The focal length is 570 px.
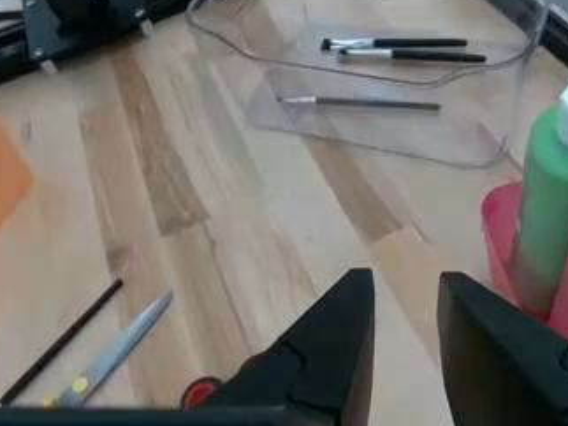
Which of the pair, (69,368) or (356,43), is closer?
(69,368)

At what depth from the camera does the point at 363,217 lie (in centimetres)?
41.5

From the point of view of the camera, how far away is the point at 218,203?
0.46 metres

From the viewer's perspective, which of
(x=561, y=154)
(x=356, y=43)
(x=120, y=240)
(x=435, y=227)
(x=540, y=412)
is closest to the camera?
(x=540, y=412)

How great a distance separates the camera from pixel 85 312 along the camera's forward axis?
16.66 inches

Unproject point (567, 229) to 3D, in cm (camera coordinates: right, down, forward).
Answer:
(13.1, 0.8, 25.1)

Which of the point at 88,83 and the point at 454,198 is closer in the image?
the point at 454,198

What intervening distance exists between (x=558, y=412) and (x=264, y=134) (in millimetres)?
445

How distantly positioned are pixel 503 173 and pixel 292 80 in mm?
214

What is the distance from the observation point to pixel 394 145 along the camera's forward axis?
44.7 centimetres

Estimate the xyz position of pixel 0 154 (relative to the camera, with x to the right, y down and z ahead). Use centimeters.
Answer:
(-22.2, -4.7, 48.2)

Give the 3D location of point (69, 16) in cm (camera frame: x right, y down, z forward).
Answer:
(-21.6, -20.1, 60.7)

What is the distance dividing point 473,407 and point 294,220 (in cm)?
34.7

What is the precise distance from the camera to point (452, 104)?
458 mm

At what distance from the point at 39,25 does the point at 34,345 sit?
36.9 cm

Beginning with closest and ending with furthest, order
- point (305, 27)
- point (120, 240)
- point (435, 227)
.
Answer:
point (435, 227) < point (120, 240) < point (305, 27)

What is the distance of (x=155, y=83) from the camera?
570 millimetres

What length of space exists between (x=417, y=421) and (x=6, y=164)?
377 mm

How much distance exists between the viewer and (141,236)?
456mm

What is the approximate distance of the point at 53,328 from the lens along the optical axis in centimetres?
42.5

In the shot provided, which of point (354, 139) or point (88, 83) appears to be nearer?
point (354, 139)

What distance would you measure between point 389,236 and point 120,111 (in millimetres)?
297

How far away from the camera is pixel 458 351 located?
88 millimetres
